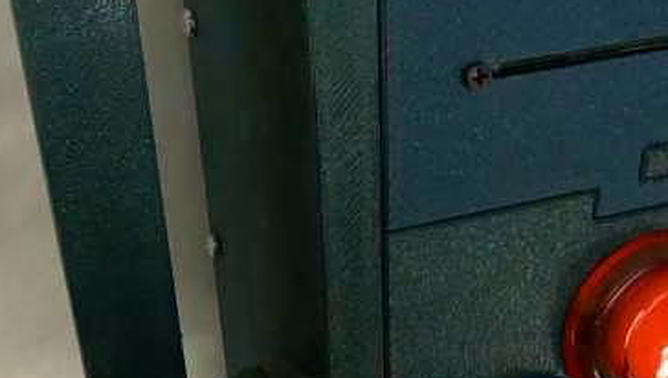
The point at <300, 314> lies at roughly 0.131 meters from the camera.
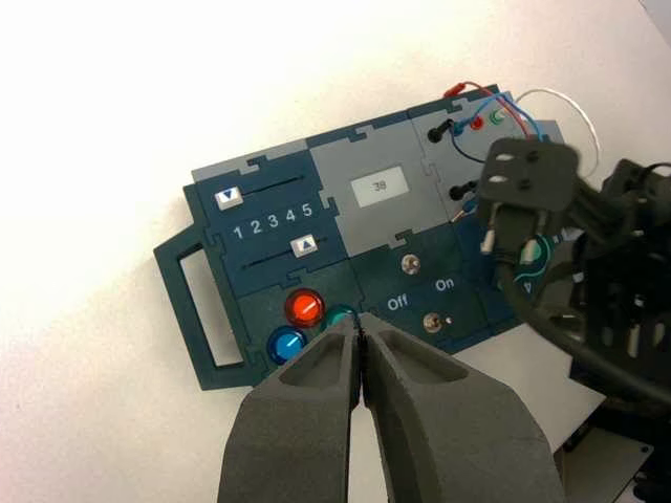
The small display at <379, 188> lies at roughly 0.398 meters from the camera.
